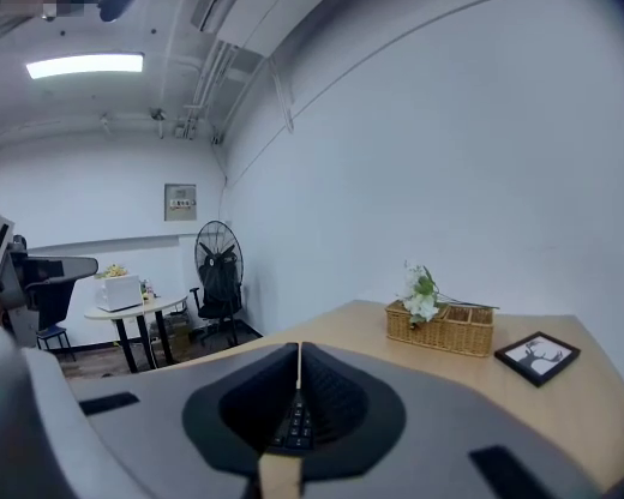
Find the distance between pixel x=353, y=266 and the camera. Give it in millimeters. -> 987
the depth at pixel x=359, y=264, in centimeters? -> 95.5
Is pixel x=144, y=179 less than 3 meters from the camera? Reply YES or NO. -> YES
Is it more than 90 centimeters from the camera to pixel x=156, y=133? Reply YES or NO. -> YES
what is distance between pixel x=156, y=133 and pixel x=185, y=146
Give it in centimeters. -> 48.3
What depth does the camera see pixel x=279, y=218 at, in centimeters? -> 149.5
